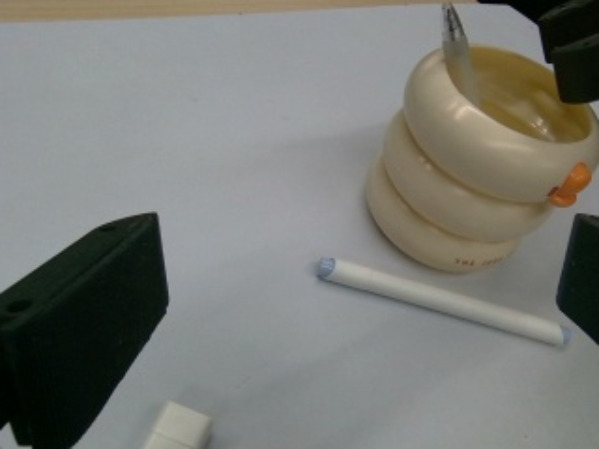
Query: Where along the depth axis is point (330, 285), counting from the camera, in cm? A rough figure will do. Just the number.
Result: 22
Query: Where along the depth axis is point (390, 186), counting from the camera, in cm? A rough figure will do. Just the number.
Result: 22
Query: Where along the depth axis is point (319, 388), counting from the camera, in cm? A rough figure will do. Just the number.
Result: 19
Query: Where along the depth axis is point (120, 281), counting from the camera, in cm? A rough figure will do. Just the number.
Result: 8
Query: Where along the depth axis is point (364, 118), counting from the camera, in cm? A rough figure will do. Just the number.
Result: 32
Query: Where along the depth axis is point (160, 30), counting from the camera, in cm? A rough figure will do. Just the number.
Result: 34
